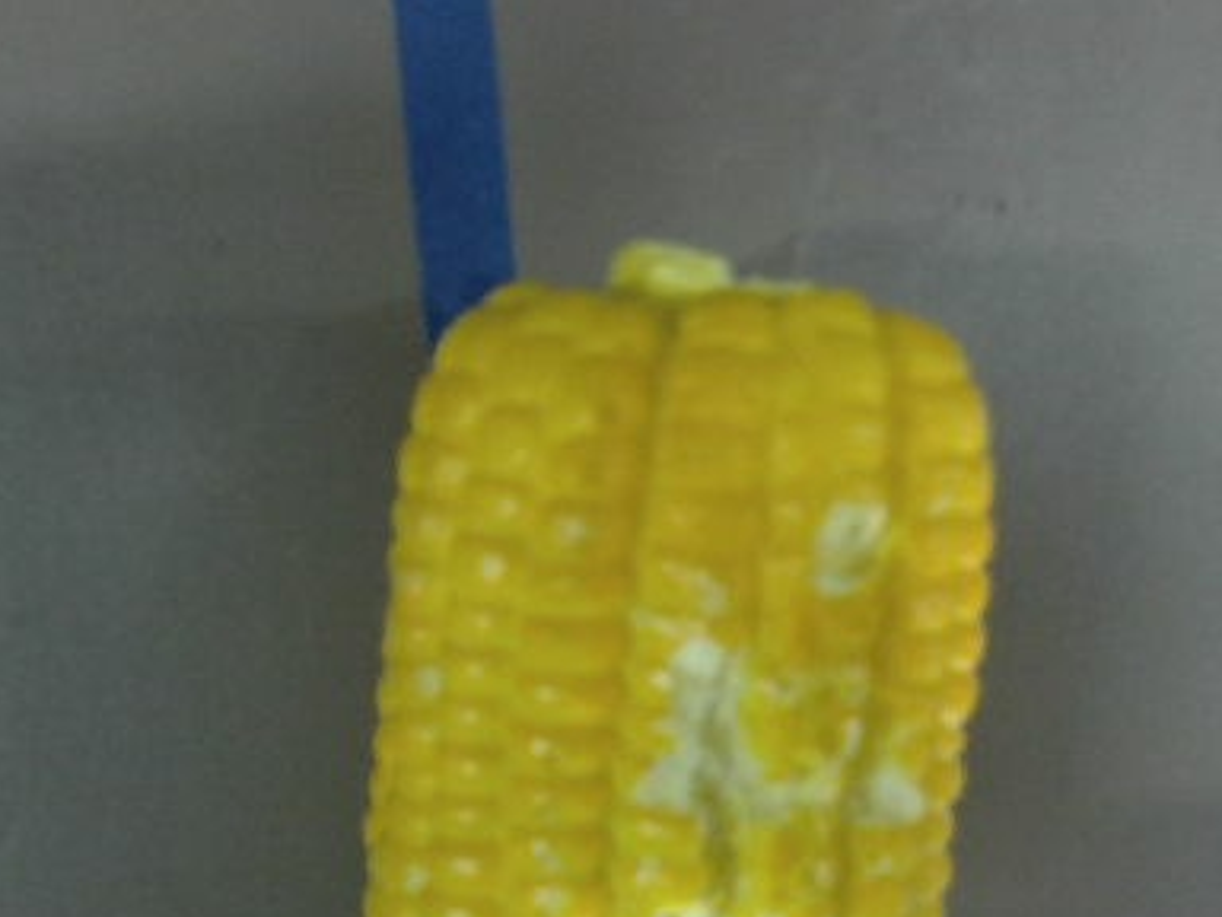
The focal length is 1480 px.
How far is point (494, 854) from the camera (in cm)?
11.8
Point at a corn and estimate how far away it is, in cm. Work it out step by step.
Location: (692, 526)
Endpoints: (374, 781), (945, 832)
Size in the image = sqrt((945 - 374)**2 + (832 - 781)**2) = 573 px
Actual size ~ 4.7 cm
Distance from the camera = focal length * actual size / size in the image = 1480 * 4.7 / 573 = 12.1 cm
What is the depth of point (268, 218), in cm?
15.5
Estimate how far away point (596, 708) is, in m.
0.115
